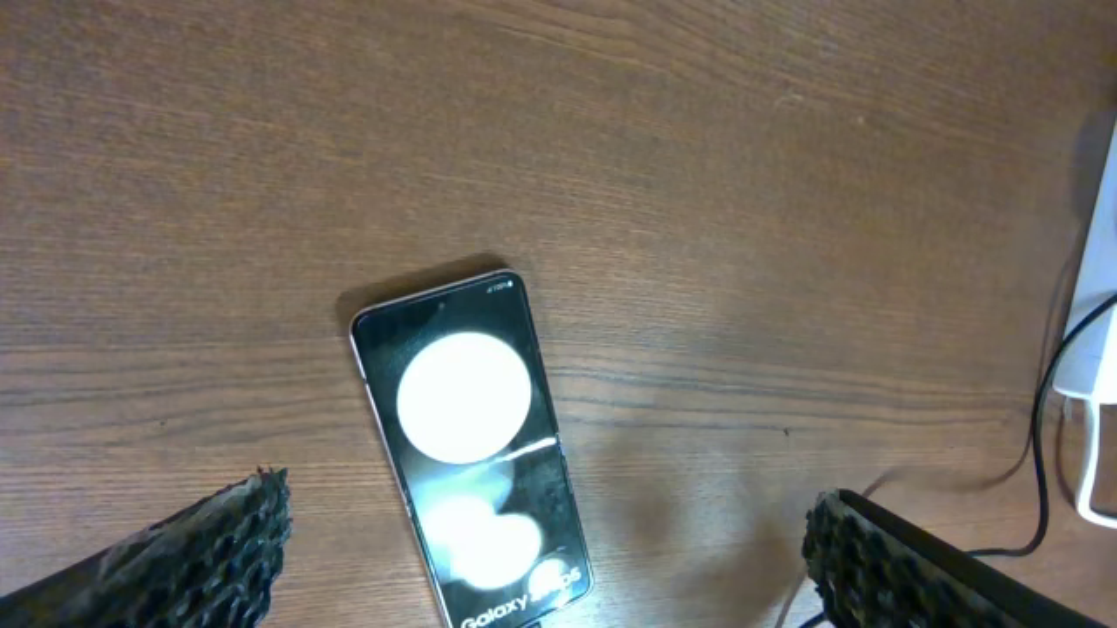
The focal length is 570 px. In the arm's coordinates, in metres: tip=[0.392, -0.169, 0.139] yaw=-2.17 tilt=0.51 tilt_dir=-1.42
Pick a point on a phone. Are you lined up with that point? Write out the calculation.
Phone: at (444, 341)
Going straight down, the gripper lands at: (420, 359)
Error right in the image ≈ 0.009 m
Error up in the image ≈ 0.008 m
Image right, in the arm's axes = (cos(yaw), sin(yaw)) = (cos(-2.17), sin(-2.17)) = (-0.564, -0.826)
Image up, in the arm's axes = (-sin(yaw), cos(yaw)) = (0.826, -0.564)
Move = error right × image right + error up × image up = 0.009 × (-0.564, -0.826) + 0.008 × (0.826, -0.564) = (0.002, -0.012) m
Target = tip + move = (0.392, -0.169) + (0.002, -0.012) = (0.394, -0.181) m
Length of the move = √(0.002² + (-0.012)²) = 0.012 m
Lined up (within 0.02 m)? 0.012 < 0.02, so yes
